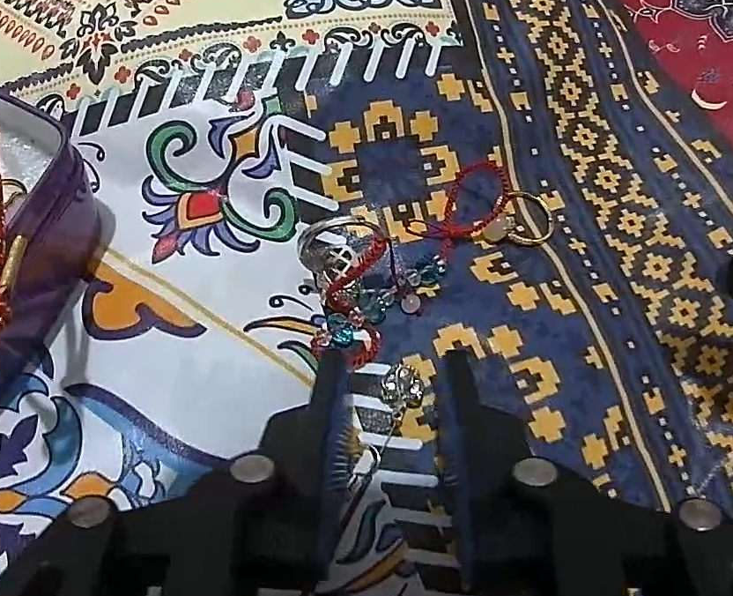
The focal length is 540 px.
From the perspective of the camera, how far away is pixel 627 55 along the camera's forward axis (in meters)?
0.185

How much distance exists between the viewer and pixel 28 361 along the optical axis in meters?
0.113

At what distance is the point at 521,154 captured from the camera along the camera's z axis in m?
0.168

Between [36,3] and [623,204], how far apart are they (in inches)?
8.44

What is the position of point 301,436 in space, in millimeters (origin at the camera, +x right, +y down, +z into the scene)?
(-12, 25, 94)

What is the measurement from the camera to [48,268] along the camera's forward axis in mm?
111

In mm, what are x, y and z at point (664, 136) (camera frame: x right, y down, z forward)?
(111, -58, 173)

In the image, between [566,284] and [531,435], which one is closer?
[531,435]

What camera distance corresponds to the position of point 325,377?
11.2 cm

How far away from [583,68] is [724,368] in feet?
0.392

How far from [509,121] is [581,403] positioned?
0.092 metres

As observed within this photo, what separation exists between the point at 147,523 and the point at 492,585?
52 millimetres

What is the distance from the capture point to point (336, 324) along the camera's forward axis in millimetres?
135

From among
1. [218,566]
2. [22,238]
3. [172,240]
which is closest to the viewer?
[218,566]

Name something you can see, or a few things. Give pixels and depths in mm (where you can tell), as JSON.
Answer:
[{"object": "purple heart-shaped box", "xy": [44, 273], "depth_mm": 110}, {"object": "loose gold ring", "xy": [529, 216]}]

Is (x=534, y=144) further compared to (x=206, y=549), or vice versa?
(x=534, y=144)

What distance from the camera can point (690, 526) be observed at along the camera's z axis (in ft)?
0.210

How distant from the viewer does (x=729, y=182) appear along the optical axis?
0.510 feet
